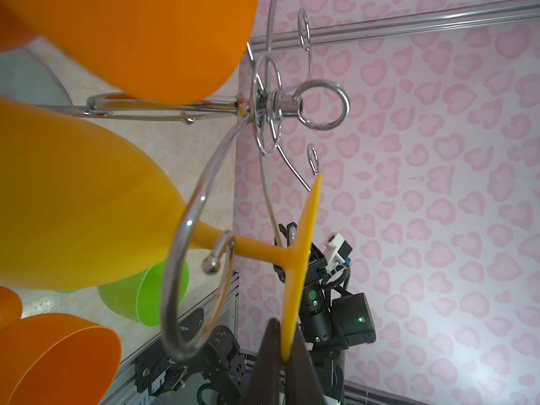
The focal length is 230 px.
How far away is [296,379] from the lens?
6.2cm

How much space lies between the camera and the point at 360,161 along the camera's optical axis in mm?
678

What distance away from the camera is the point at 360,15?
0.593 metres

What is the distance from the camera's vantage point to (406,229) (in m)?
0.650

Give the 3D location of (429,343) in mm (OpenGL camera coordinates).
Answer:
(472, -388, -643)

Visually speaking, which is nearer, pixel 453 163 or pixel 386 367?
pixel 453 163

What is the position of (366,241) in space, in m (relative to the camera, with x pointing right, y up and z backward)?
(0.301, -0.114, -0.691)

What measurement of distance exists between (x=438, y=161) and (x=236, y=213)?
25.53 inches

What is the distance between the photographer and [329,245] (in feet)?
1.444

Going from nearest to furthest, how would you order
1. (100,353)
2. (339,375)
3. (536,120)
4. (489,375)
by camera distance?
(100,353), (339,375), (536,120), (489,375)

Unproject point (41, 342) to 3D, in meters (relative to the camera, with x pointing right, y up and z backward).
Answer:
(-0.181, -0.104, -0.189)

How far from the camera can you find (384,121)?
2.115 feet

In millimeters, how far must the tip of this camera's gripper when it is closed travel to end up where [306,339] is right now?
374

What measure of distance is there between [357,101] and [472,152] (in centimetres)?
33.1

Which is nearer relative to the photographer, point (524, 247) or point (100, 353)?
point (100, 353)

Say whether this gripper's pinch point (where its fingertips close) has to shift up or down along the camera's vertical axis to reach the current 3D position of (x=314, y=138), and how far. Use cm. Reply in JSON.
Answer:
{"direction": "up", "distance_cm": 24.2}

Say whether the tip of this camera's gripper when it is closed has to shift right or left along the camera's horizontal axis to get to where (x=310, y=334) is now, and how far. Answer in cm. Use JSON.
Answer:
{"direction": "right", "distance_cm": 7.0}

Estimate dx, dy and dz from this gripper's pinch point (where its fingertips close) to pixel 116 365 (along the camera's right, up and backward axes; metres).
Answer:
(-0.156, -0.101, -0.139)

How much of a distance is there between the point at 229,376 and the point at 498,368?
0.724m

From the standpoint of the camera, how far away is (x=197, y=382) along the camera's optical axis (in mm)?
644

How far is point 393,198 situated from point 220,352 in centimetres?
58.5

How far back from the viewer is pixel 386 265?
0.675 m

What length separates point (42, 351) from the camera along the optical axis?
181 millimetres

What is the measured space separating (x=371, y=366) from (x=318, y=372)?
0.457 metres

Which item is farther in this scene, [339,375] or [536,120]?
[536,120]

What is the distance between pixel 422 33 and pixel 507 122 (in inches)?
12.02

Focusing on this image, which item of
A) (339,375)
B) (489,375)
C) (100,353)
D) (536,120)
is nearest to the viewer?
(100,353)
